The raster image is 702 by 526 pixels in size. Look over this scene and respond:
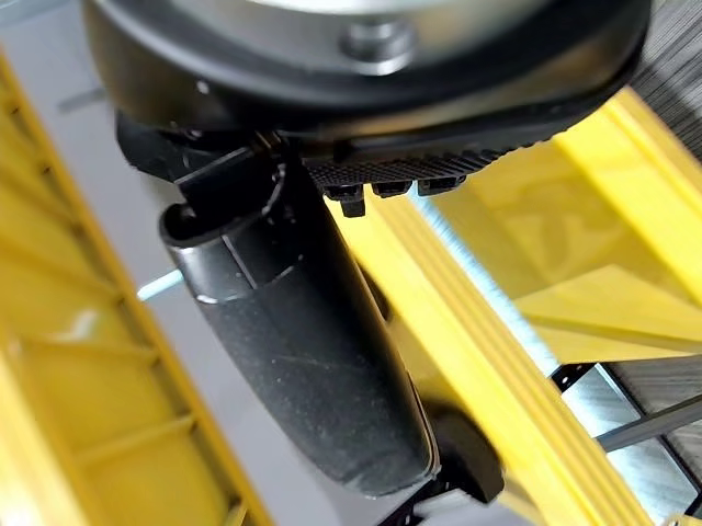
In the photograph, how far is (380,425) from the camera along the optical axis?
7.7 cm

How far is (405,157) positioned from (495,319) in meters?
0.330

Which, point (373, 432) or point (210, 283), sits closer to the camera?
point (210, 283)

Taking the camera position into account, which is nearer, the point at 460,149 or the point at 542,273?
the point at 460,149

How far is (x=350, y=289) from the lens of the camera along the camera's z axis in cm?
6.8

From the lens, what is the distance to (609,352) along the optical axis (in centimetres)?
68.1

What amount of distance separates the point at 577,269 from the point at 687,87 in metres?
0.330

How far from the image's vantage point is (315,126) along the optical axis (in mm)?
53

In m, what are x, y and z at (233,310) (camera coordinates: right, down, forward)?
(-0.021, 0.007, 0.061)

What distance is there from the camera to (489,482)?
42.0 centimetres

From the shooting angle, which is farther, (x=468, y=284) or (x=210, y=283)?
(x=468, y=284)

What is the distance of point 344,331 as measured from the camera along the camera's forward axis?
6.7 cm

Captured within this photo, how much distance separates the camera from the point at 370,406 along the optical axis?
7.5 cm

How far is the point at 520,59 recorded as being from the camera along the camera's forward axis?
45 mm

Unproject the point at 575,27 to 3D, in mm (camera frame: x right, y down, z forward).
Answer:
(30, -32, 43)

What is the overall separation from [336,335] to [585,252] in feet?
2.291

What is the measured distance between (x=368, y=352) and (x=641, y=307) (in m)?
0.706

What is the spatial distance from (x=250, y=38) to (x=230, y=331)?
0.155ft

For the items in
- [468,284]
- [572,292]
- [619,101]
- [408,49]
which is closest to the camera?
[408,49]

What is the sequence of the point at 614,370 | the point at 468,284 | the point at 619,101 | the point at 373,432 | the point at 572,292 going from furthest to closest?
the point at 614,370 > the point at 572,292 > the point at 619,101 > the point at 468,284 > the point at 373,432

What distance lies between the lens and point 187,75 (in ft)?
0.151

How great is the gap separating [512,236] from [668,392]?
53.7 cm

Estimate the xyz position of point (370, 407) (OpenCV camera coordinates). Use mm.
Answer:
(5, 30, 75)
